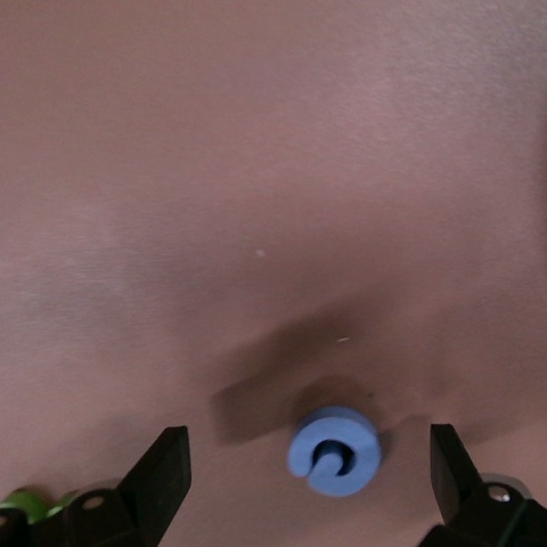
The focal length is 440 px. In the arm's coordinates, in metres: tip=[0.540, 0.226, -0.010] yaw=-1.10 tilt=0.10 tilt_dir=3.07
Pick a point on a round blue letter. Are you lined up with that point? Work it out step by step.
Round blue letter: at (332, 450)
Where the gripper would land: (309, 435)
Gap right in the picture ≈ 0.009 m
Gap up in the picture ≈ 0.000 m
Picture right, in the arm's axes = (cos(yaw), sin(yaw)) = (cos(-1.10), sin(-1.10)) = (0.454, -0.891)
Picture up, in the arm's axes = (-sin(yaw), cos(yaw)) = (0.891, 0.454)
Move = gap right · picture right + gap up · picture up = 0.009 · (0.454, -0.891) + 0.000 · (0.891, 0.454) = (0.004, -0.008) m
Target = tip + move = (0.540, 0.226) + (0.004, -0.008) = (0.544, 0.218) m
Distance to move = √(0.004² + (-0.008)²) = 0.009 m
Lined up (within 0.02 m)? 0.009 < 0.02, so yes
